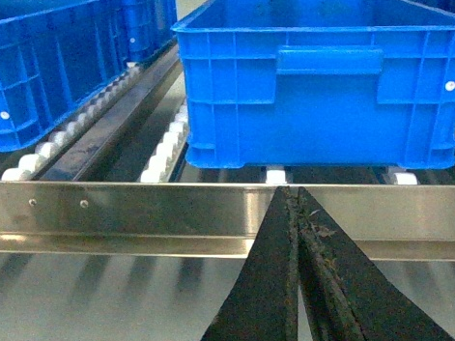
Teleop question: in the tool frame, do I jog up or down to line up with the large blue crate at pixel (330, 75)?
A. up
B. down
B
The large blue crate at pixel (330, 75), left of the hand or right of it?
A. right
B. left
A
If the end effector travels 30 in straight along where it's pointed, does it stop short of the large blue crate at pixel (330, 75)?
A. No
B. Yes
A
